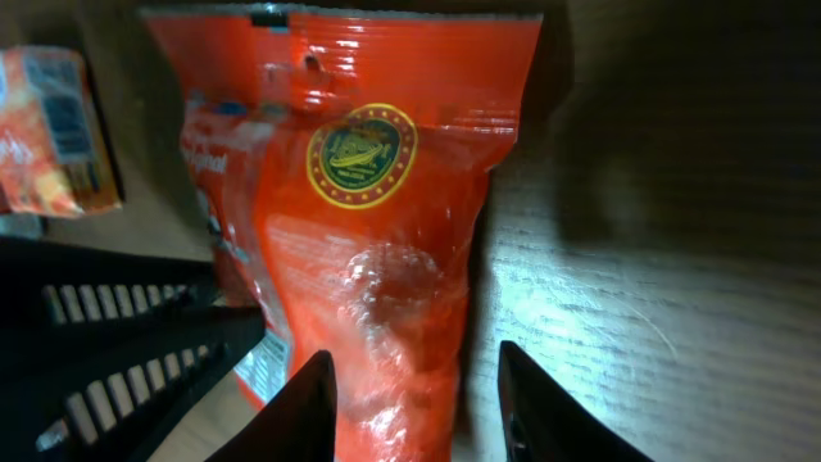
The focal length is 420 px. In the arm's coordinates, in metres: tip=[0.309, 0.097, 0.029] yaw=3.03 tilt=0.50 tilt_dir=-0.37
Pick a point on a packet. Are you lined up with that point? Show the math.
Packet: at (55, 167)
Going straight down, the gripper lands at: (439, 341)
Offset right in the picture ≈ -0.186 m
Offset up in the picture ≈ 0.033 m
Picture right, in the arm's axes = (cos(yaw), sin(yaw)) = (cos(3.03), sin(3.03)) = (-0.994, 0.111)
Picture up, in the arm's axes = (-sin(yaw), cos(yaw)) = (-0.111, -0.994)
Move = offset right · picture right + offset up · picture up = -0.186 · (-0.994, 0.111) + 0.033 · (-0.111, -0.994) = (0.181, -0.053) m
New position = tip + move = (0.309, 0.097) + (0.181, -0.053) = (0.490, 0.044) m
Distance to move = √(0.181² + (-0.053)²) = 0.189 m
Lined up (within 0.02 m)? 0.189 ≥ 0.02, so no
